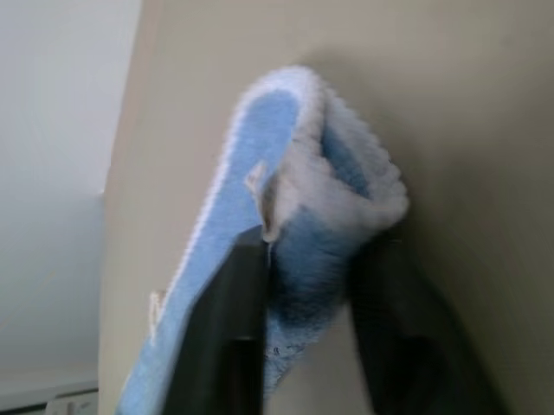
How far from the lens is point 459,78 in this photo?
7.0cm

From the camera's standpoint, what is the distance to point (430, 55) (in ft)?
0.246

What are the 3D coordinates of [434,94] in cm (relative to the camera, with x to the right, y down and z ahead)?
(3.5, -2.5, 7.4)

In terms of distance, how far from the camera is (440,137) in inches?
2.85

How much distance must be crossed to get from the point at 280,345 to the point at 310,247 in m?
0.034

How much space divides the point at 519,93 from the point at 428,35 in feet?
0.081

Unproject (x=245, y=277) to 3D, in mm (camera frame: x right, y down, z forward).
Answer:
(-5, 13, 65)

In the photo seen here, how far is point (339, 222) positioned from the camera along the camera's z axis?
0.214 ft

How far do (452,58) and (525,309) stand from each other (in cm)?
5.2

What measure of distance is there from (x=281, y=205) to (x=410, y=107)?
0.121 ft

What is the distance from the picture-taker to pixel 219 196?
5.52 inches

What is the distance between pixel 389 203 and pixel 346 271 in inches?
0.68

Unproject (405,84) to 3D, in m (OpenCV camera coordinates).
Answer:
(0.031, -0.029, 0.079)

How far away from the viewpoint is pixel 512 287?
65mm

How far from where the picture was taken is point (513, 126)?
0.062 metres

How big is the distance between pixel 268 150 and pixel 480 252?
0.070m

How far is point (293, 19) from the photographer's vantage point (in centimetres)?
11.9

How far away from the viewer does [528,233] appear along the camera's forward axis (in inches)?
2.42
